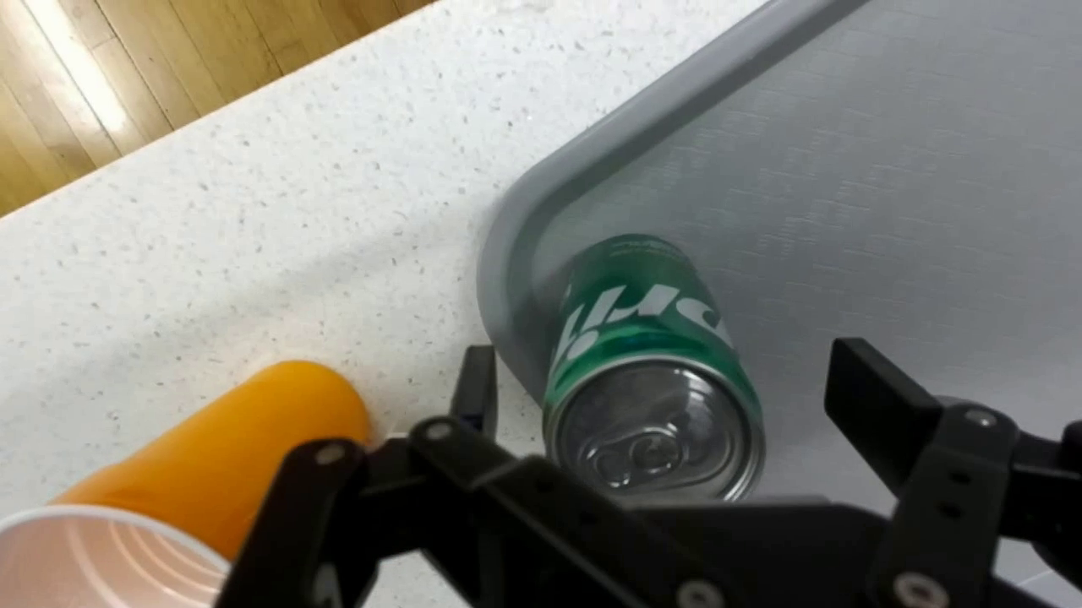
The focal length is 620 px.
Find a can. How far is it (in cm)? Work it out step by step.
Position in the image: (652, 423)
Edge pixels: (551, 368), (740, 366)
Size in the image = √((740 - 551)² + (368 - 366)²) = 189 px
Actual size ≈ 4.8 cm
Distance from the camera = focal length × actual size / size in the image = 620 × 4.8 / 189 = 15.7 cm
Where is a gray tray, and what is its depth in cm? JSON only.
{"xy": [850, 163], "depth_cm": 22.7}
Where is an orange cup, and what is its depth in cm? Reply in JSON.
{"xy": [133, 541], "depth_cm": 21.9}
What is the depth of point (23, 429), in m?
0.293
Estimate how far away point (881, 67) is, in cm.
21.5
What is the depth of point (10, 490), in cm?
30.6
